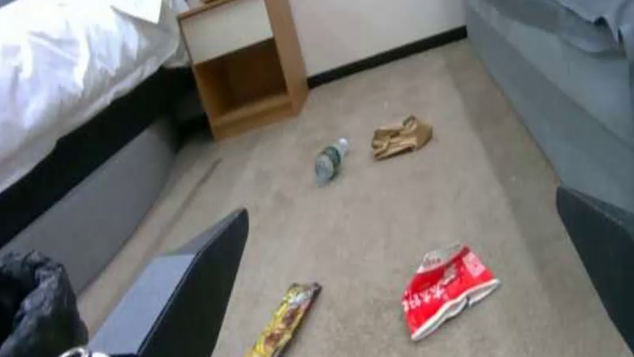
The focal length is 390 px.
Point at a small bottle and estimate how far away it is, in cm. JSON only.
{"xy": [330, 160], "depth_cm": 111.3}
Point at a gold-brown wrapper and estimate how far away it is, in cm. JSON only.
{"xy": [278, 334], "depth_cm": 69.0}
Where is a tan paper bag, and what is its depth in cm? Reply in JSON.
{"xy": [401, 137], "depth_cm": 113.0}
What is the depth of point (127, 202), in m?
1.245
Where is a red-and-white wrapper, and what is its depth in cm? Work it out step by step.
Position in the image: (445, 287)
Opposite edges: (403, 310), (480, 259)
Span in the image = √((480 − 403)² + (310 − 259)²) = 92 px
True span ≈ 15.5 cm
Depth = focal length × true span ÷ span in the image = 390 × 15.5 ÷ 92 = 65.7 cm
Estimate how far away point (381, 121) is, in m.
1.383
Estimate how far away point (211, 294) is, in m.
0.102
